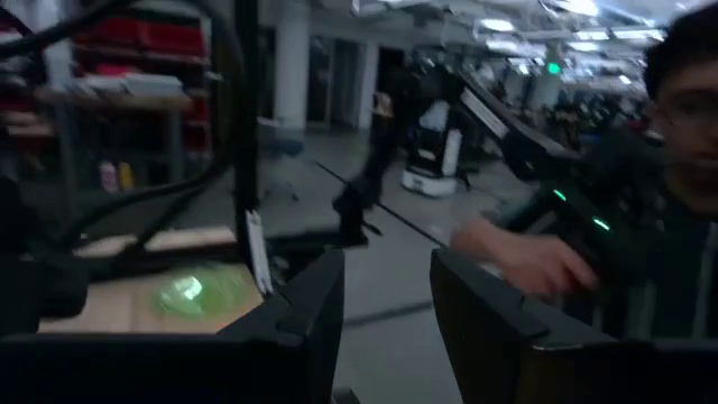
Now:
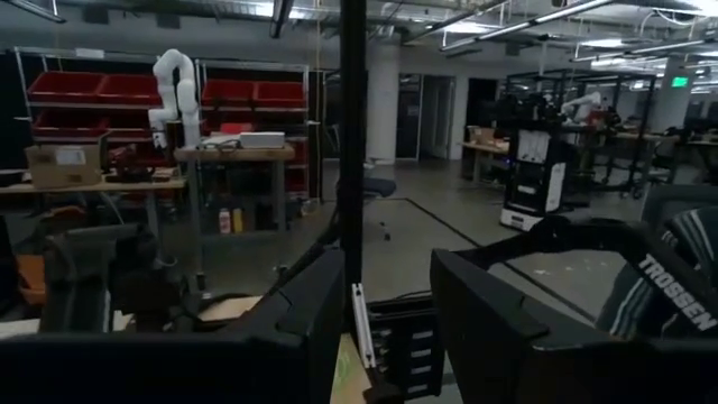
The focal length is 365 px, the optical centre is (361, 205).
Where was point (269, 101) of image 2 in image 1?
[161, 47]
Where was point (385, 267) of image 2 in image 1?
[291, 228]
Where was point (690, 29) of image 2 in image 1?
[563, 22]
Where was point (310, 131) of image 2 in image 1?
[211, 86]
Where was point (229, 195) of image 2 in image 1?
[114, 152]
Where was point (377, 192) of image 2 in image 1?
[283, 152]
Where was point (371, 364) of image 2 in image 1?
[267, 287]
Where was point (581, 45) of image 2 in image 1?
[479, 24]
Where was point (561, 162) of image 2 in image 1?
[455, 128]
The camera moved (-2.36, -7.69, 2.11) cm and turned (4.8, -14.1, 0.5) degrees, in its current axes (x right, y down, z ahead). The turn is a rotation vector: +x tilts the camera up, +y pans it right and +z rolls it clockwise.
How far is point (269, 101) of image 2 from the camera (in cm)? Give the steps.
In image 1: (161, 47)
Lens distortion: small
Corrected for the turn = (161, 47) rotated by (-4.8, 14.1, -0.5) degrees = (269, 96)
Disparity in y = 96 - 101 = -5 px, too small to triangulate
Depth ~ 412.4 cm
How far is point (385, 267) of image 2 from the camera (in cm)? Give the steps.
In image 1: (291, 228)
Lens distortion: small
Corrected for the turn = (291, 228) rotated by (-4.8, 14.1, -0.5) degrees = (382, 259)
Disparity in y = 259 - 267 = -8 px, too small to triangulate
Depth ~ 323.6 cm
